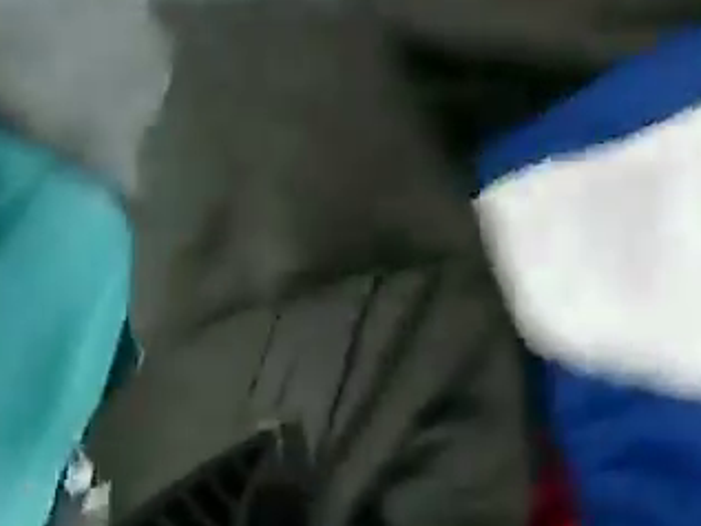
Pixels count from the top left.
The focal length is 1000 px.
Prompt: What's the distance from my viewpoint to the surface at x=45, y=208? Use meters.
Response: 0.265 m

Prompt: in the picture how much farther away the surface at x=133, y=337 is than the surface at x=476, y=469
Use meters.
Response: 0.056 m

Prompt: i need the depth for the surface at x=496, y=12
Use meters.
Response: 0.252 m

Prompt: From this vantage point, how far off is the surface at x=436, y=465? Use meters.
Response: 0.205 m

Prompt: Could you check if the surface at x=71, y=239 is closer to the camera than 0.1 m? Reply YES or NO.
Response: NO

